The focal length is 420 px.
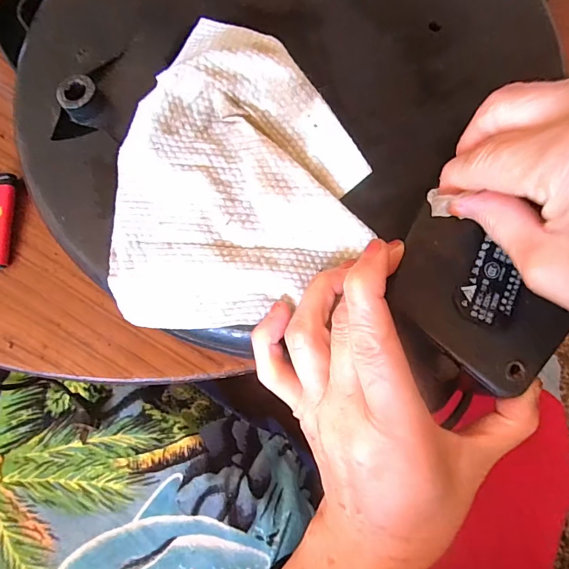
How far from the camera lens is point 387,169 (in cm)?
22.7

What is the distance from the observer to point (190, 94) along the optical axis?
0.744 ft

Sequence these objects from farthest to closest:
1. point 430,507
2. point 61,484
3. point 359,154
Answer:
point 61,484 → point 359,154 → point 430,507

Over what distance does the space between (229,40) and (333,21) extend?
0.067 metres

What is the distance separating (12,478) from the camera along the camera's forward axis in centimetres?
55.1

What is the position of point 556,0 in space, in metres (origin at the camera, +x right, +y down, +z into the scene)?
(0.264, -0.276, 0.404)

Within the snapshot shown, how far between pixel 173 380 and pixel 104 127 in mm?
187

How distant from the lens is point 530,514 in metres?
0.423

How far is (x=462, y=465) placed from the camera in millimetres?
197

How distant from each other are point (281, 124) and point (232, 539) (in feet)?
1.715

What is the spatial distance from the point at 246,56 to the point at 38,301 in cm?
25.1

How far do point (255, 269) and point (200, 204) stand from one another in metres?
0.049

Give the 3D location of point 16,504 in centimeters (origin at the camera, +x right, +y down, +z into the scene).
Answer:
(-34.7, 28.5, 53.9)

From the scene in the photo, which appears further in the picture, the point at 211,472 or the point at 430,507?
the point at 211,472

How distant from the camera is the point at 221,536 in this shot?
53.9 centimetres

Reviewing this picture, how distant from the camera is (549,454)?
0.436m

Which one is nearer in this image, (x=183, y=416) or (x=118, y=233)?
(x=118, y=233)

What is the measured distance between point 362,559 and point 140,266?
7.42 inches

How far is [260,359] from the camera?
0.699 ft

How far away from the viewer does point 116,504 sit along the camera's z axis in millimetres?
548

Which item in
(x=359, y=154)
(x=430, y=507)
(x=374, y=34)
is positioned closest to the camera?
(x=430, y=507)

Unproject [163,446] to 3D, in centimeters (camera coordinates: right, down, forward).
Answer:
(-16.5, 22.2, 56.8)

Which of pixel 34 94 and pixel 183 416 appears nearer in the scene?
pixel 34 94
